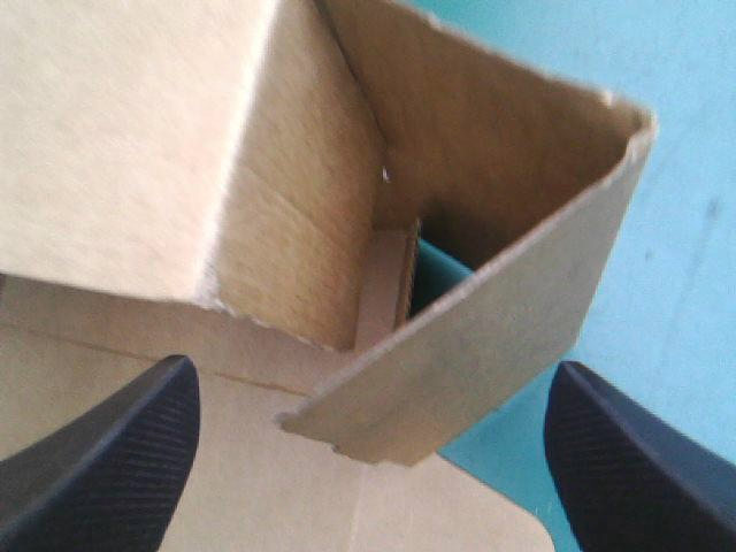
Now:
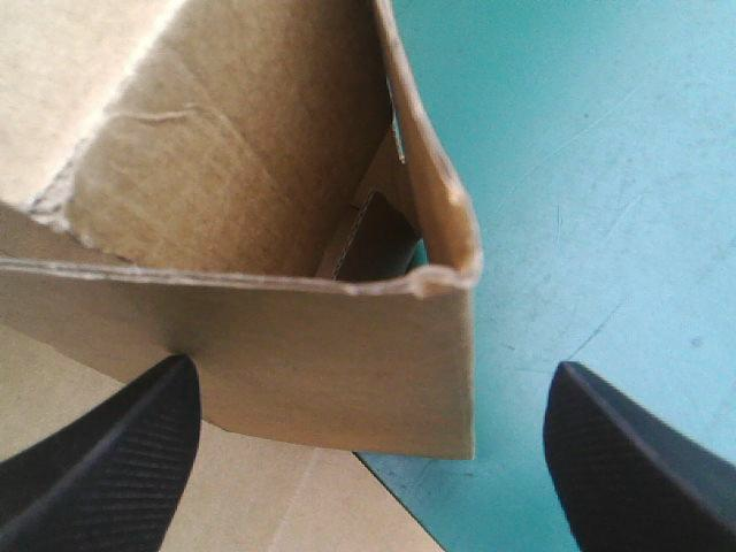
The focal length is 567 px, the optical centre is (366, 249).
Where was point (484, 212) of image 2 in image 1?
hidden
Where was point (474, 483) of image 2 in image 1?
[504, 411]
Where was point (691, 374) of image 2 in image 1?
[651, 282]
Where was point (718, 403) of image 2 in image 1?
[677, 299]
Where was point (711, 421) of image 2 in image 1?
[675, 314]
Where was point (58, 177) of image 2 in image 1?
[202, 271]
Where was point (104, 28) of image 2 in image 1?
[195, 164]
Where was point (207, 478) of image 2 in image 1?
[288, 467]
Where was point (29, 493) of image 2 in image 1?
on the gripper
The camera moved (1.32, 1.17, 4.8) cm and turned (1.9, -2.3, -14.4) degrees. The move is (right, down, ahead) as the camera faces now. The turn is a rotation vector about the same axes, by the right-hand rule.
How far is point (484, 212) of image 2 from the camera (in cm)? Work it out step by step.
Same point in image 1: hidden, so can't triangulate
Depth ≈ 27.8 cm
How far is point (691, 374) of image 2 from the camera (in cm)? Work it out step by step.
Same point in image 1: (651, 282)
Lens distortion: small
Without the rotation = (651, 282) rotated by (-1.9, 2.3, 14.4) degrees = (661, 376)
Parallax in x = 661 − 691 = -30 px
Pixels from centre = 661 − 366 = 295 px
Depth = (focal length × move right − pixels from centre × move ahead) / parallax = (567 × 1.32 − 295 × 4.8) / (-30) = (748.44 − 1416) / (-30) = -667.56 / (-30) = 22.3 cm
